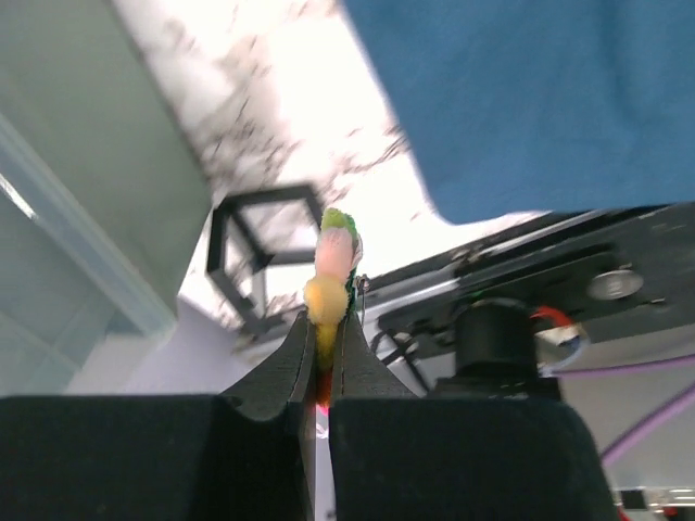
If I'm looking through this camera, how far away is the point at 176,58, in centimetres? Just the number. 23.6
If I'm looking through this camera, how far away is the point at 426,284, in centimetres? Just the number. 35.3
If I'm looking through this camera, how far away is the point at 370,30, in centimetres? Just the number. 19.8
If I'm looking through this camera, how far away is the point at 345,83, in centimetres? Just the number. 23.2
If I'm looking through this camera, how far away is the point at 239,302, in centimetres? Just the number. 27.3
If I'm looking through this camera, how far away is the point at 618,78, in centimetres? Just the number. 20.4
